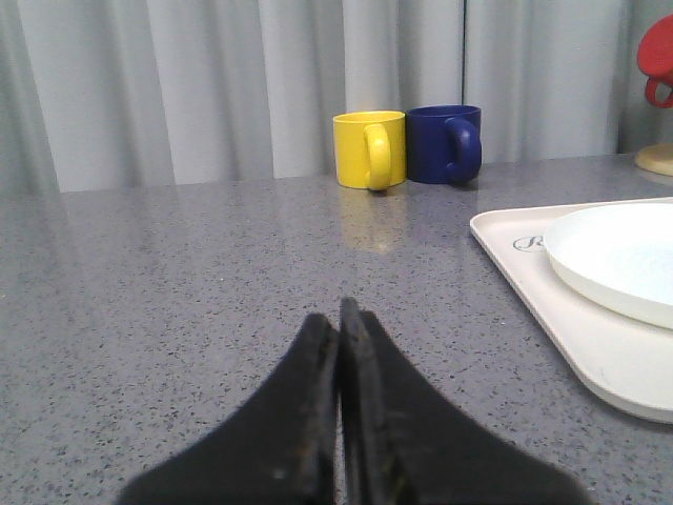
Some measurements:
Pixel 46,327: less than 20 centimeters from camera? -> no
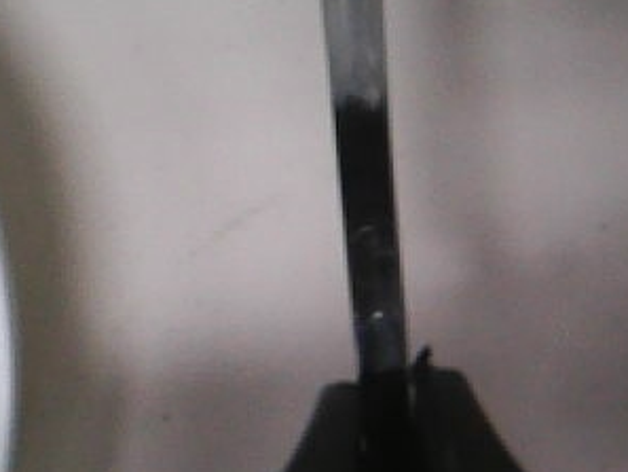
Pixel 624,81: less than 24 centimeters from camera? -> yes
